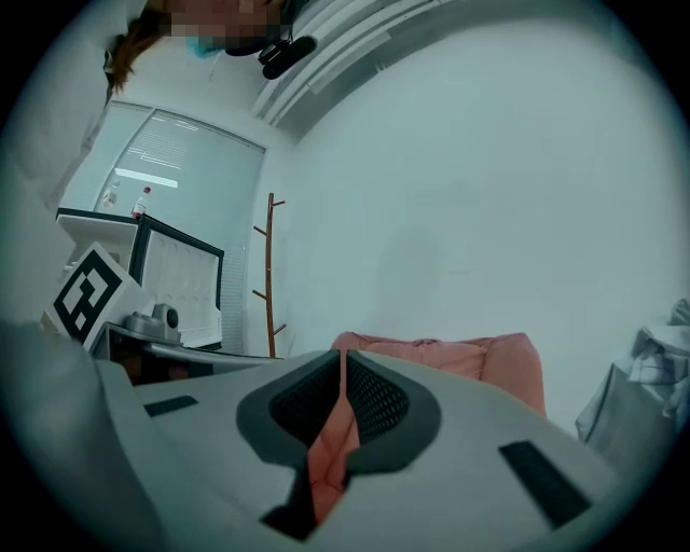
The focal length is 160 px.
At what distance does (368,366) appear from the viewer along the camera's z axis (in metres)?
0.083

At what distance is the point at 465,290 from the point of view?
0.419 metres

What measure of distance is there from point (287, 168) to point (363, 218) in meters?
1.113

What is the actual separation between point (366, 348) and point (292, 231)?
956mm

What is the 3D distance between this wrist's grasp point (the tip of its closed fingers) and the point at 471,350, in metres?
0.435

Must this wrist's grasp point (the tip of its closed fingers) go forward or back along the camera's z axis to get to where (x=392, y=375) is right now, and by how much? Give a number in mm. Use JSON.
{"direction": "back", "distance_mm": 36}

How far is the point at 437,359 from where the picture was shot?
1.212 feet

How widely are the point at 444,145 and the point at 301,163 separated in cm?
120.2

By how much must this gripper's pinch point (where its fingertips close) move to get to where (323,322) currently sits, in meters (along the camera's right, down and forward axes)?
(-0.108, 0.212, 0.696)

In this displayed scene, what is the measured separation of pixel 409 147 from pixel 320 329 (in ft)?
3.192

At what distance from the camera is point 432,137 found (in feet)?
1.695

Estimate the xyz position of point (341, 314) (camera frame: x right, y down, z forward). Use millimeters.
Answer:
(-25, 200, 734)

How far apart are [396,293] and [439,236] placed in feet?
0.814

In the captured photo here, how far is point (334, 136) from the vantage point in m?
0.990

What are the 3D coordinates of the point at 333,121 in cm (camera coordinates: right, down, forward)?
(-10.5, -121.8, 104.4)

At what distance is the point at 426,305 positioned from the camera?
1.620 feet

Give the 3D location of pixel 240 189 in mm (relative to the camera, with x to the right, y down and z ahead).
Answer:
(-792, -614, 1020)

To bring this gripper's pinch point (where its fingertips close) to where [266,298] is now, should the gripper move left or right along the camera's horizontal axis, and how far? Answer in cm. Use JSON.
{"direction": "left", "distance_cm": 44.5}

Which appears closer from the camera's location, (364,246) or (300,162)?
(364,246)

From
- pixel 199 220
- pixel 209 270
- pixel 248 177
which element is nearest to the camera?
pixel 209 270

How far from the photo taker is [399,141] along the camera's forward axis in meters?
0.627

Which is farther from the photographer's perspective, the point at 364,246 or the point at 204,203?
the point at 204,203

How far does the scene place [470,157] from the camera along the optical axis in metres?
0.419

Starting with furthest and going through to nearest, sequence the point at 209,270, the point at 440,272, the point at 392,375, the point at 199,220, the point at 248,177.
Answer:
the point at 248,177
the point at 199,220
the point at 209,270
the point at 440,272
the point at 392,375

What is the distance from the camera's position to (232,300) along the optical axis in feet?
2.917

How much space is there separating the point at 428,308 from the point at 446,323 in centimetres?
7.5
